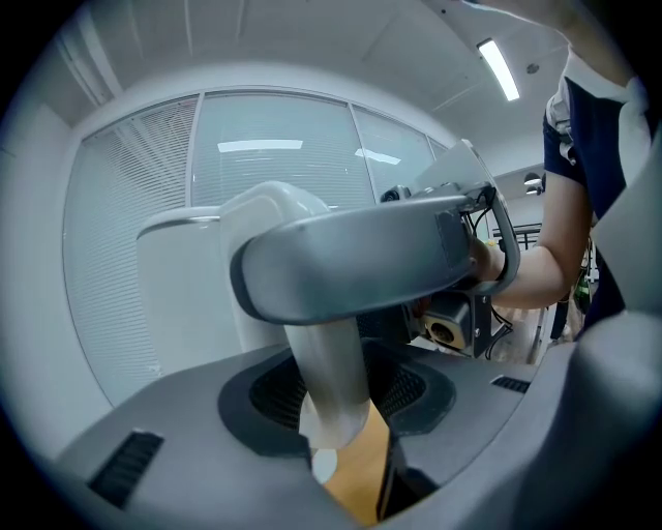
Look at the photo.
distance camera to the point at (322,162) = 87.7 cm.
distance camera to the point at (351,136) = 98.0 cm.
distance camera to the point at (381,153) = 109.5 cm.
